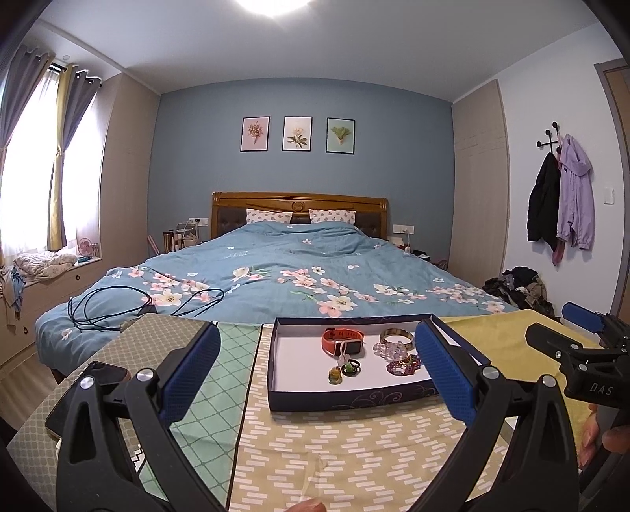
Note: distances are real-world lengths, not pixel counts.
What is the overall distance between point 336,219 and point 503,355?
6.554 feet

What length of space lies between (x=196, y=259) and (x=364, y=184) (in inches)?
73.14

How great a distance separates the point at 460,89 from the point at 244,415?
10.199 ft

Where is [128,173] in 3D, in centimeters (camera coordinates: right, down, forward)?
(-203.8, -87.4, 191.2)

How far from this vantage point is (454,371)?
0.229 feet

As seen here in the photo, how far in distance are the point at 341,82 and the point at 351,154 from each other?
0.904 m

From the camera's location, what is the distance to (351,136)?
7.699 feet

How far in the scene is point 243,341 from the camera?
365 mm

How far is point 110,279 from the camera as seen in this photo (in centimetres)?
73.3

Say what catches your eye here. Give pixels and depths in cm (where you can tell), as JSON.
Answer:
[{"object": "yellow pendant", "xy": [335, 374], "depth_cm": 28.6}, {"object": "purple bead string", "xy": [403, 365]}, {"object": "orange watch", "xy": [341, 340]}, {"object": "gold bangle", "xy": [397, 338]}, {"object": "phone", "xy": [66, 401]}, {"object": "bed", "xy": [276, 276], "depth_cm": 85.5}]

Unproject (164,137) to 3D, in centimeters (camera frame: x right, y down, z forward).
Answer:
(-184.2, -141.0, 224.4)

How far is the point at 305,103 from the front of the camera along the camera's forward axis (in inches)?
89.22

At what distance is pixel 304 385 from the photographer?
274mm

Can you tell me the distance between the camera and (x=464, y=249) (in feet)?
7.578

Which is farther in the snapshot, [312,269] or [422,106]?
[422,106]

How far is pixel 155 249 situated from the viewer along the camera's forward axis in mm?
2409

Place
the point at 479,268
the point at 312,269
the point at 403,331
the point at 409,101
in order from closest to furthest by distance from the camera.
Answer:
the point at 403,331
the point at 312,269
the point at 479,268
the point at 409,101

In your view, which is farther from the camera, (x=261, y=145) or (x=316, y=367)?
(x=261, y=145)
